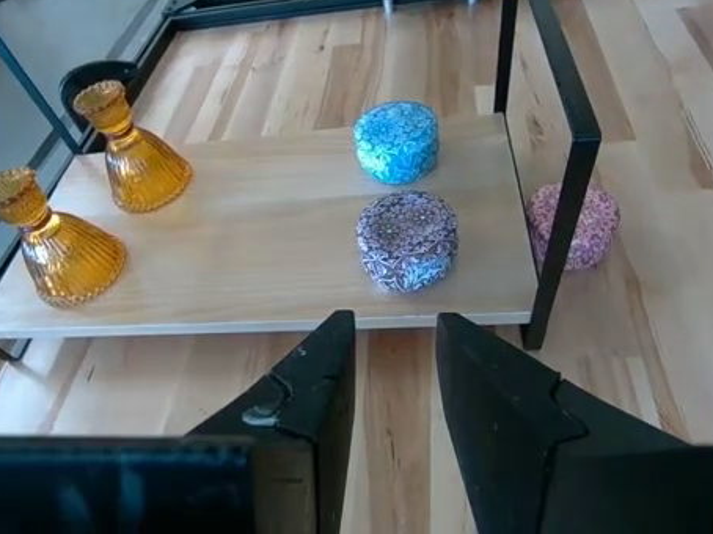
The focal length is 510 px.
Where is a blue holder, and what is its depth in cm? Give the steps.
Position in the image: (398, 126)
Endpoints: (355, 142), (437, 142)
Span in pixels = 437 - 355 = 82 px
True span ≈ 5.9 cm
Distance from the camera = focal length · true span / span in pixels = 510 · 5.9 / 82 = 36.7 cm
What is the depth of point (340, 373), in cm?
7.8
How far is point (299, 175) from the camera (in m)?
0.417
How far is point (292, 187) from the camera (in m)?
0.408
